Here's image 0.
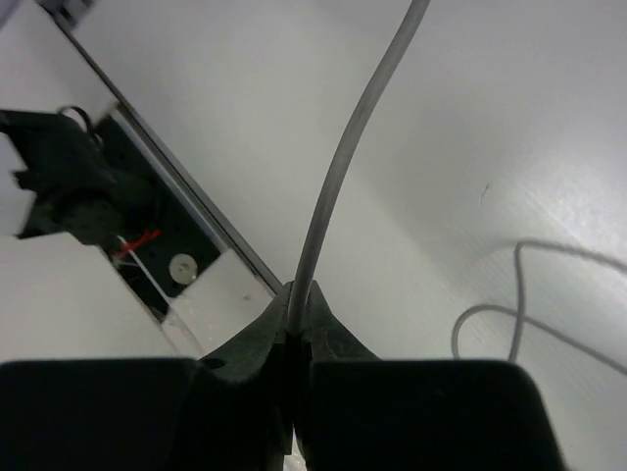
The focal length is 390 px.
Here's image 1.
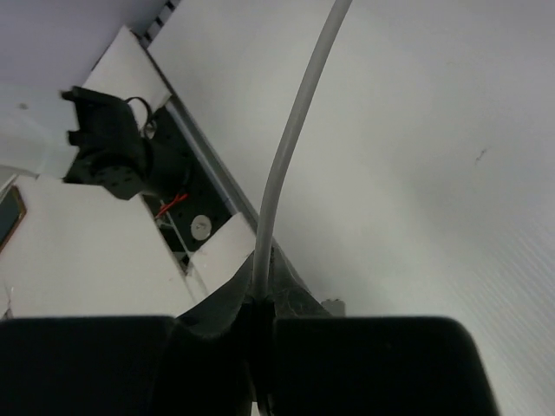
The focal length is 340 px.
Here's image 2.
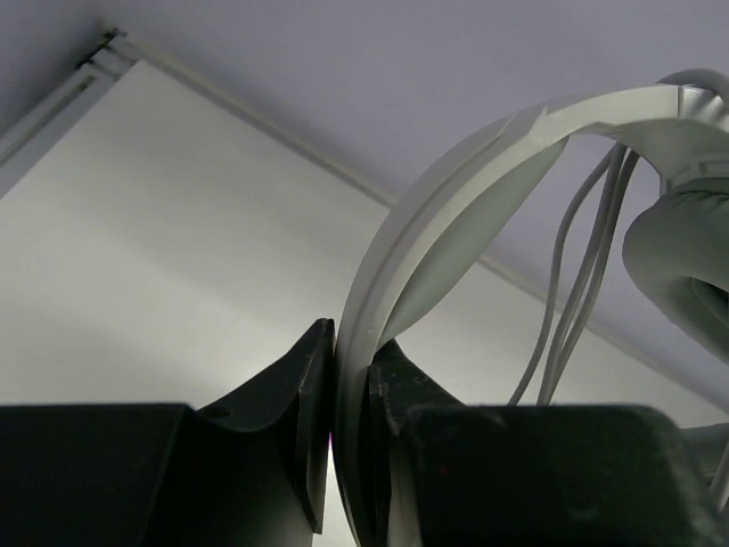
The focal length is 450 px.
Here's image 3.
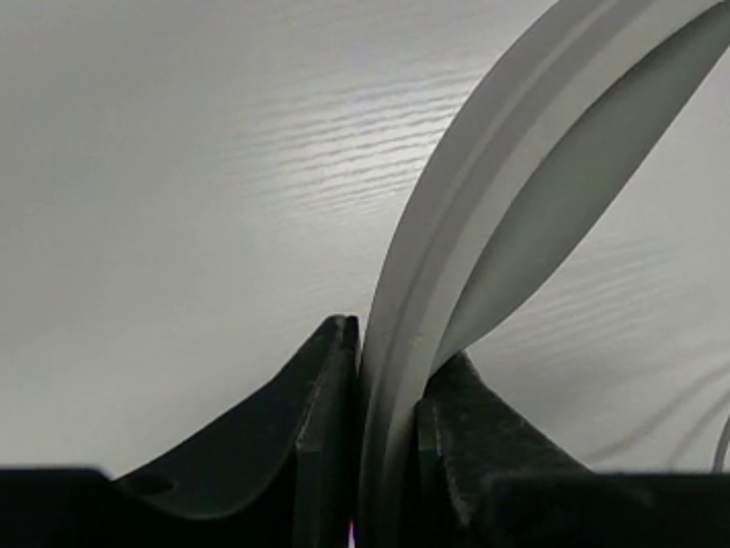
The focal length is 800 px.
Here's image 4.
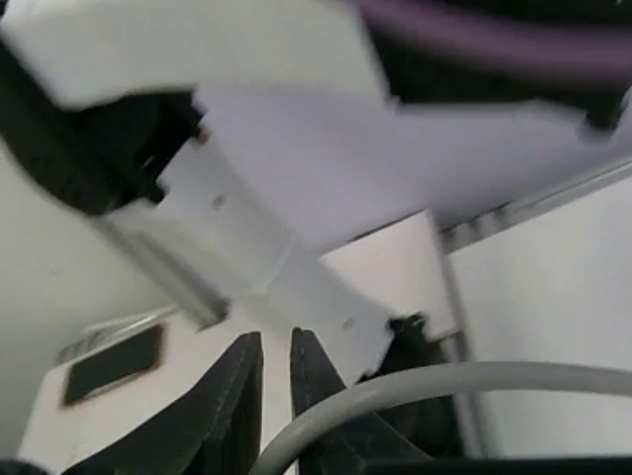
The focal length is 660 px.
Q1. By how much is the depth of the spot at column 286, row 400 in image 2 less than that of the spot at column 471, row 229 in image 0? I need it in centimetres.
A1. 24 cm

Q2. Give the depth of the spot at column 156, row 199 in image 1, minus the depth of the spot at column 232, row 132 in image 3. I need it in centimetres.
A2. 12 cm

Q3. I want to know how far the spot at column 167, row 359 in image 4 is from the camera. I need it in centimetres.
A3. 82 cm

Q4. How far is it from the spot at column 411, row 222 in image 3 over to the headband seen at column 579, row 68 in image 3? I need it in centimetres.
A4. 3 cm

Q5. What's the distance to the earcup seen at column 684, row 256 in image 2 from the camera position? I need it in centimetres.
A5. 14 cm

